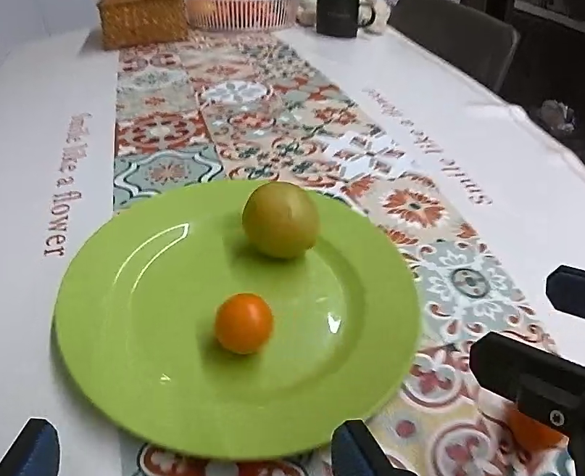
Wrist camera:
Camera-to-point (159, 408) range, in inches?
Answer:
7.7
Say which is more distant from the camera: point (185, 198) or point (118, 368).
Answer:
point (185, 198)
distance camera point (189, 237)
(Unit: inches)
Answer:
12.0
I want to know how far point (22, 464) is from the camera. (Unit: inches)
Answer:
3.0
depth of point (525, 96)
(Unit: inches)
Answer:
78.3
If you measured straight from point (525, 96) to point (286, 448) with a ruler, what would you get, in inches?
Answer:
91.9
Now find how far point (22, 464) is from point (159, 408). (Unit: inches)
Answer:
4.8
